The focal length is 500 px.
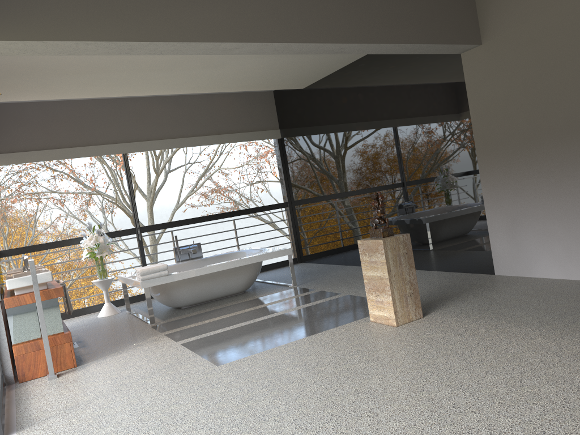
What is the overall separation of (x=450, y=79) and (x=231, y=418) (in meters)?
4.14

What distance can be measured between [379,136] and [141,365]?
158 inches

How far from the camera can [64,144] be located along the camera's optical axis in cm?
698

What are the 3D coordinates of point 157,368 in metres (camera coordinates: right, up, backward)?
(-1.04, -1.22, -3.91)

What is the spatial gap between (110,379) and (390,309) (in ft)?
7.31

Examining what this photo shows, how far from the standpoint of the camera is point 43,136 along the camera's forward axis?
685 cm

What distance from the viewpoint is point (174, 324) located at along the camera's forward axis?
5431 mm

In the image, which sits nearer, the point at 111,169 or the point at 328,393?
the point at 328,393

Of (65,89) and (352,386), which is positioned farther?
(65,89)

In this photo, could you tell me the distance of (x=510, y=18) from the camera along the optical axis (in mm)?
4629

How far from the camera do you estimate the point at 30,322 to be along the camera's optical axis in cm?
425

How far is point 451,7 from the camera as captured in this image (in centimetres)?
475

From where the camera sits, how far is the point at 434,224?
585cm

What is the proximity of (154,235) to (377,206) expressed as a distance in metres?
17.2

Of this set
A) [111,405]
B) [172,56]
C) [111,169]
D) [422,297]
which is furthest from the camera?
[111,169]

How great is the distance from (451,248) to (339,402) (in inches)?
134

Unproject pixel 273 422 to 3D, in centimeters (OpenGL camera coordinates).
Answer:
(-9, -109, -262)

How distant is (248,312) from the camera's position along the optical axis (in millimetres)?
5407

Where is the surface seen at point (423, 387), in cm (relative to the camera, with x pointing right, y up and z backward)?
(73, -95, -274)

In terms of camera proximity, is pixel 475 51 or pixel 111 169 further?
pixel 111 169

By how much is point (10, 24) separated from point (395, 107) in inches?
170

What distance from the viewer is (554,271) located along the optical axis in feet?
15.2

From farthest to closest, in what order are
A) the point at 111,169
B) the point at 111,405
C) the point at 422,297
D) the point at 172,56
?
1. the point at 111,169
2. the point at 172,56
3. the point at 422,297
4. the point at 111,405
